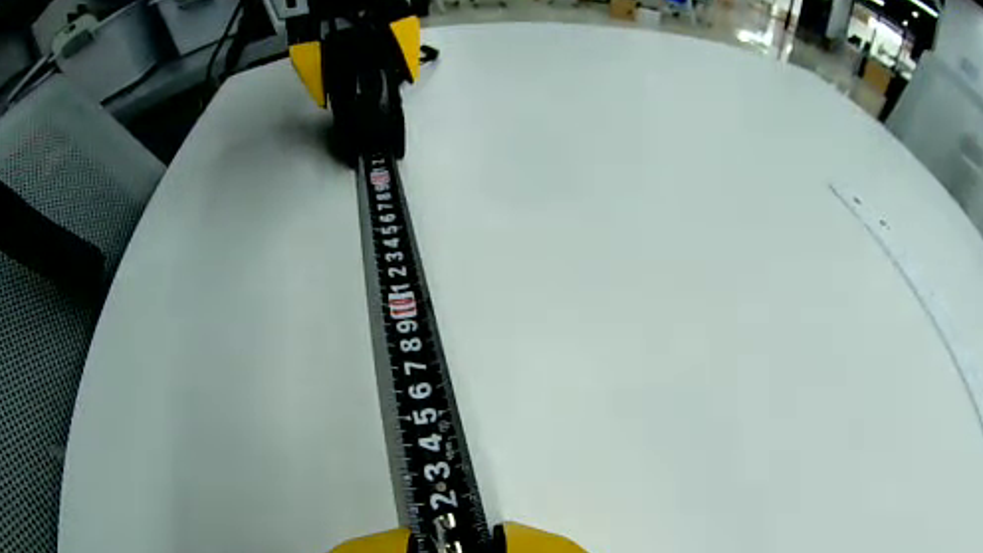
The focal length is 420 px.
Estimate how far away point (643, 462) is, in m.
0.136
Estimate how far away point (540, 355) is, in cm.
16.4
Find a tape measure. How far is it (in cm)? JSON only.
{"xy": [440, 500], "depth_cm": 12.1}
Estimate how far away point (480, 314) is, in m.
0.177
